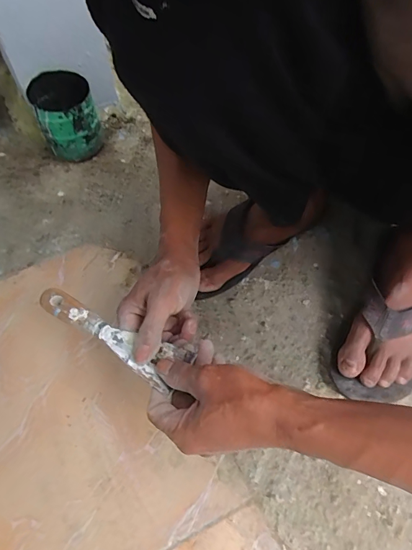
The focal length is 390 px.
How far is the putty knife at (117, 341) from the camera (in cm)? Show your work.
Opposite edges: (40, 297), (173, 391)
Real size across the line of sight ~ 15.8 cm
Size in pixels = sqrt((173 - 40)**2 + (391 - 297)**2) = 163 px
Distance from the camera = focal length * real size / size in pixels = 390 * 15.8 / 163 = 37.8 cm
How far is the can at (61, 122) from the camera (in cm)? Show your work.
Opposite edges: (49, 71), (87, 160)
Real size across the line of sight ~ 16.1 cm
Size in pixels = sqrt((87 - 49)**2 + (160 - 71)**2) = 97 px
Distance from the camera = focal length * real size / size in pixels = 390 * 16.1 / 97 = 64.7 cm
